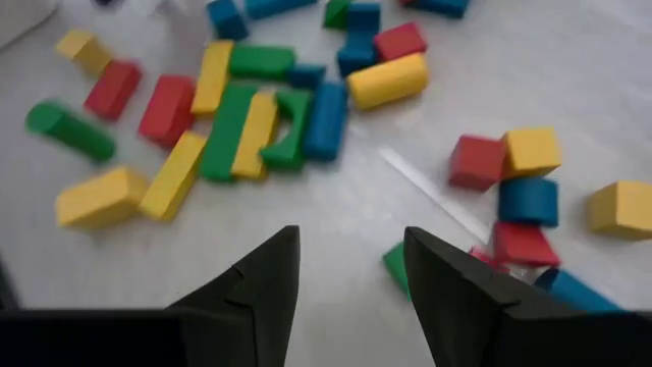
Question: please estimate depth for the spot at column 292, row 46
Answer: Approx. 0.327 m.

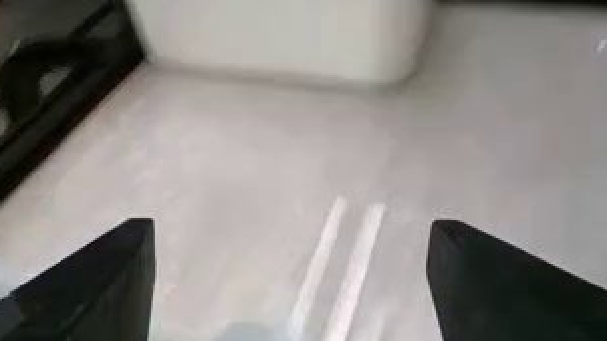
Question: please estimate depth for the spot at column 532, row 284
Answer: Approx. 0.084 m.

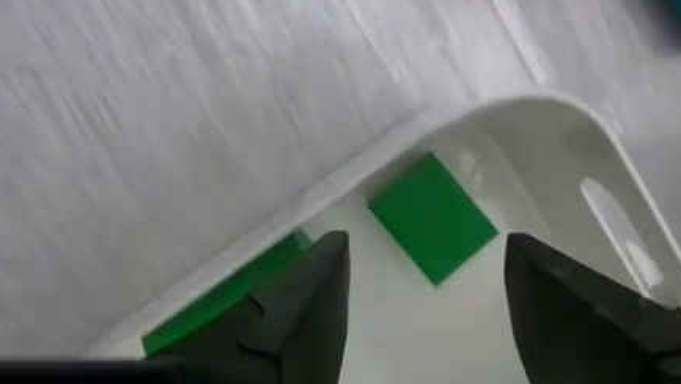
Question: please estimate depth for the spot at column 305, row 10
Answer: Approx. 0.185 m.

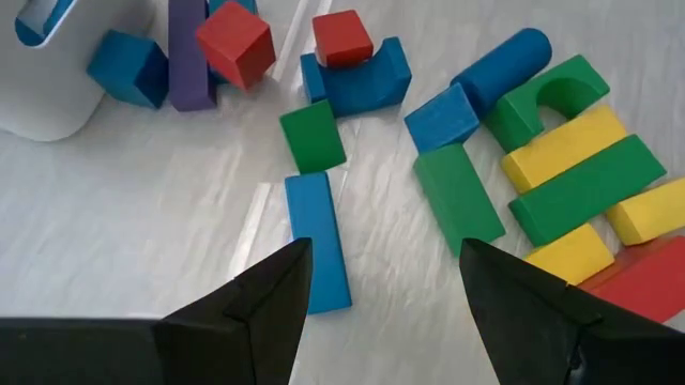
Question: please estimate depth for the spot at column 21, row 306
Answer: Approx. 0.186 m.

